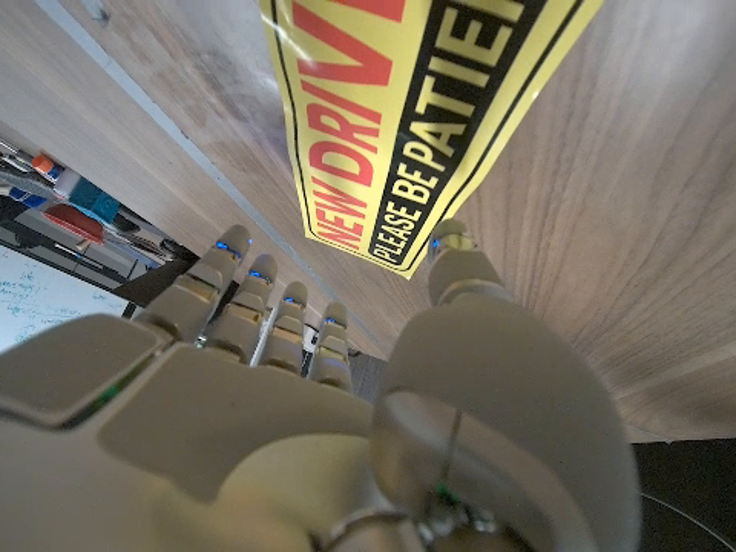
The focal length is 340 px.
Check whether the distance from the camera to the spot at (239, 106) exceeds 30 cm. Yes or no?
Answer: no
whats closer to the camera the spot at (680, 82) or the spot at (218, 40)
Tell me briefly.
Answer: Should be the spot at (680, 82).
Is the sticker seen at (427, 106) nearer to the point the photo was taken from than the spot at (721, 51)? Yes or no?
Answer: no
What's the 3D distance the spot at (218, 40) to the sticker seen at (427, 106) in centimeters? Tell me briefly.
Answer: approx 9.5 cm
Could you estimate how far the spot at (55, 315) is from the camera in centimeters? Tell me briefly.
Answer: 153.1 cm.
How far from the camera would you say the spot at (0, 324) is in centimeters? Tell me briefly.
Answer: About 135.6 cm.
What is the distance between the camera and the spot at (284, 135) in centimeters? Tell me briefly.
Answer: Roughly 19.0 cm.
